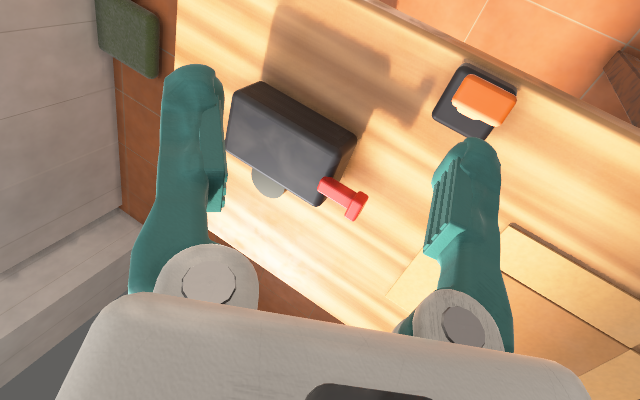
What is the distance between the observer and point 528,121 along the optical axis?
0.299 meters

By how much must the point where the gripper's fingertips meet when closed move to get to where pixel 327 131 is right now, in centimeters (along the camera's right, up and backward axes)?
(0.2, 4.4, -23.8)

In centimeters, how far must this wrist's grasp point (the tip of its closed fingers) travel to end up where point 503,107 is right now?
9.4

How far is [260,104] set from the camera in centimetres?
35.8

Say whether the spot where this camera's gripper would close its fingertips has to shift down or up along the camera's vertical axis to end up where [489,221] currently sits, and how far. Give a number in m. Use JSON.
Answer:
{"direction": "down", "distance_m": 0.029}

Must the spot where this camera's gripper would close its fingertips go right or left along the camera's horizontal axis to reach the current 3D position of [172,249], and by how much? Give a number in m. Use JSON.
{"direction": "left", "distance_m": 0.034}

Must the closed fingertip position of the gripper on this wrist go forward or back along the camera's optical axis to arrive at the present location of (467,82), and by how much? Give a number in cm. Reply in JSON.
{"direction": "forward", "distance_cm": 5.0}

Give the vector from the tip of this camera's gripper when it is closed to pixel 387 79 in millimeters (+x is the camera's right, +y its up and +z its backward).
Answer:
(56, 87, -215)

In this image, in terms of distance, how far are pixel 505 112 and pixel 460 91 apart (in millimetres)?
22

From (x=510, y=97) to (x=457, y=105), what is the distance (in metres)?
0.023

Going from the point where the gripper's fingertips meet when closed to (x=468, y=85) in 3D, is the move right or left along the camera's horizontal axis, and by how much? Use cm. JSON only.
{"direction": "right", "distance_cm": 6.4}

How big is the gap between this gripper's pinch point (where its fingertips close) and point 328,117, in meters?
0.271

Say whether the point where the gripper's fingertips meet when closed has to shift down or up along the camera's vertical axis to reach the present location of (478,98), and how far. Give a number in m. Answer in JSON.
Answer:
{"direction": "up", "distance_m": 0.024}

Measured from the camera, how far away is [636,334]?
0.340 meters

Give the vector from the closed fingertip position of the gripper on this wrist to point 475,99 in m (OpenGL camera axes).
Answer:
(0.067, 0.024, -0.051)

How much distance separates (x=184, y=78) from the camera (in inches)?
3.84

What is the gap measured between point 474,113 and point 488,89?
0.012 m

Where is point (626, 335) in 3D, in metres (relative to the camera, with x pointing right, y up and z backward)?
(0.289, -0.128, -0.345)

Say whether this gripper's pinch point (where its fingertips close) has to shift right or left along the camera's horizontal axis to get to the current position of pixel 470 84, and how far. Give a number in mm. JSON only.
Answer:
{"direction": "right", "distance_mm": 64}

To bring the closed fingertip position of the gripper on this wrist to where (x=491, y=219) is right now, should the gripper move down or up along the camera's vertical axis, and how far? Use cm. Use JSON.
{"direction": "down", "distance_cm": 2.9}
